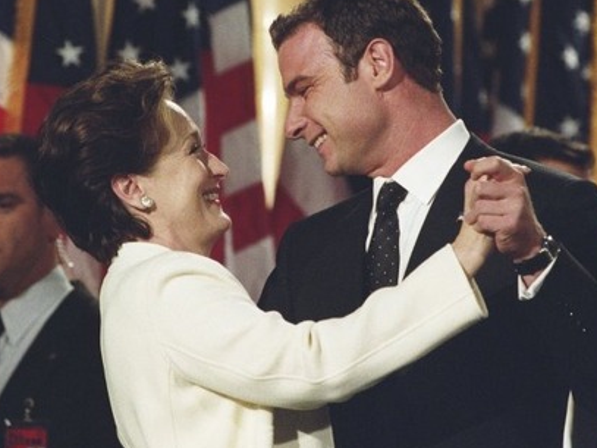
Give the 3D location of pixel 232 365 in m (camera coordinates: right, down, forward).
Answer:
(-0.09, 0.20, 4.29)

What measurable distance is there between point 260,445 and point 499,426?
1.35ft

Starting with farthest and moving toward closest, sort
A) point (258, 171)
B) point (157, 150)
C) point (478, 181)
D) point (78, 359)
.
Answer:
point (258, 171) → point (78, 359) → point (157, 150) → point (478, 181)

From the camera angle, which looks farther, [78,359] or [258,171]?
[258,171]

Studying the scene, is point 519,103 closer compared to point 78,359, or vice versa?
point 78,359

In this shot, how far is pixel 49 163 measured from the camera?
4.99 metres

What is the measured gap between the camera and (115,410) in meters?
4.82

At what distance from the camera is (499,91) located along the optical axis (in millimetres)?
11076

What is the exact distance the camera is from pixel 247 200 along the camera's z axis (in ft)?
33.2

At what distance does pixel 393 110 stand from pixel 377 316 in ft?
3.23

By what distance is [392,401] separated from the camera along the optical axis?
186 inches

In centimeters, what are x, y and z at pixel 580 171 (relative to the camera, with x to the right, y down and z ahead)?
(69, -13, 750)

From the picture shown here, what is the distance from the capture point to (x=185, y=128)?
507 cm

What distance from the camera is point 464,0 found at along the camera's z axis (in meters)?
11.3

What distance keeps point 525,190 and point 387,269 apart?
93 centimetres

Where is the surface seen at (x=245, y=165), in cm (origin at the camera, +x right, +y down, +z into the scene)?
(-18, -20, 1019)

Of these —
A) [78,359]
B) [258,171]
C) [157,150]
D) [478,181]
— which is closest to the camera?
[478,181]

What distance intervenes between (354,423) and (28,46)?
17.4 ft

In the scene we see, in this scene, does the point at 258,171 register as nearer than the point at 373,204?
No

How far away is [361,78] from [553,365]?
2.22ft

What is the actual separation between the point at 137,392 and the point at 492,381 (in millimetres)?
547

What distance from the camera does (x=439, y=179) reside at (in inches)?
198

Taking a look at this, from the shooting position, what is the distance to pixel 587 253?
4744 millimetres
